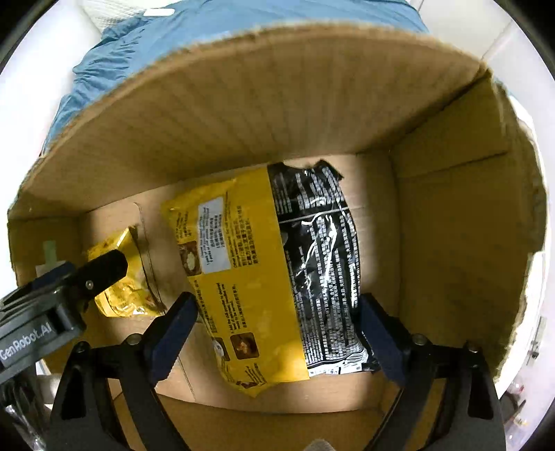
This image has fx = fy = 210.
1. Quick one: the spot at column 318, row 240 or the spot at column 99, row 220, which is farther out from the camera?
the spot at column 99, row 220
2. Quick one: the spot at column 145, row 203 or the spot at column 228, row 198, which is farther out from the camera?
the spot at column 145, row 203
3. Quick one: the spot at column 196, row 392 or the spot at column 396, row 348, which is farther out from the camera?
the spot at column 196, row 392
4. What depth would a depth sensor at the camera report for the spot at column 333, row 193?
0.099 m
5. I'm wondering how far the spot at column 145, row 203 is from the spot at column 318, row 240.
0.118 m
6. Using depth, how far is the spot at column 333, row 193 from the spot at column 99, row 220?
0.182 m
